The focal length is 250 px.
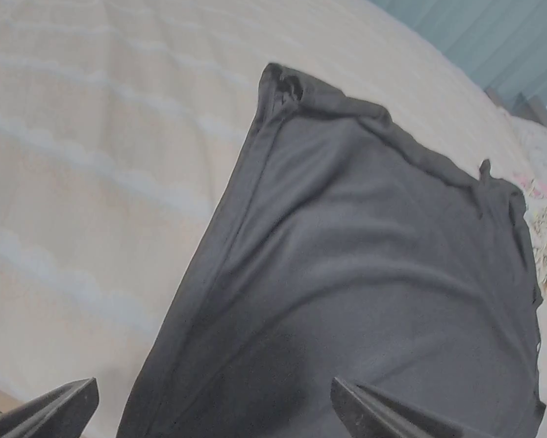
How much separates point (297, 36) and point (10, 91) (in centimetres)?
36.9

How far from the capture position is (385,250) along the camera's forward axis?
212 millimetres

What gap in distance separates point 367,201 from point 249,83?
6.20 inches

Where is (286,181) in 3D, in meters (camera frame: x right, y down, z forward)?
(0.010, -0.028, 0.196)

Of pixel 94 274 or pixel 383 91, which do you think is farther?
pixel 383 91

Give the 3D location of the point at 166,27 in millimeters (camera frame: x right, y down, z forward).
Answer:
(-109, -228, 246)

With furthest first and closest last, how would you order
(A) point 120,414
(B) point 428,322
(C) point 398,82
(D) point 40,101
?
(C) point 398,82 > (B) point 428,322 > (D) point 40,101 > (A) point 120,414

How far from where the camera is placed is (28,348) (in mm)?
81

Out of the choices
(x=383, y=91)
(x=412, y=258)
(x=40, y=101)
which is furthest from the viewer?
(x=383, y=91)

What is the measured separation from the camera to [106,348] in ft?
0.332

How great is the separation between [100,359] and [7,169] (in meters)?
0.143

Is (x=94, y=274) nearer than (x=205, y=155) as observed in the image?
Yes

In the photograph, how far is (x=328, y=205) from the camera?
0.204 metres

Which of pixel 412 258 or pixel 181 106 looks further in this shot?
pixel 412 258

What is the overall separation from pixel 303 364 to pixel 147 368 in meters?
0.091

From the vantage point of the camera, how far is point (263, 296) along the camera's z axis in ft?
0.486

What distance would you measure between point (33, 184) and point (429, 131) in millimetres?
494

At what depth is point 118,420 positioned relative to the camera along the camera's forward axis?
8.8 centimetres

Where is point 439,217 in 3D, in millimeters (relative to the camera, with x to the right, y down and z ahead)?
(190, -7, 276)

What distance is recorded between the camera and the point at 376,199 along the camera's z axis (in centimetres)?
23.4

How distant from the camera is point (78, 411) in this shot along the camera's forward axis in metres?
0.053

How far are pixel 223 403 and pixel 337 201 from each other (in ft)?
0.548

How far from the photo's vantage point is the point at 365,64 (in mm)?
403
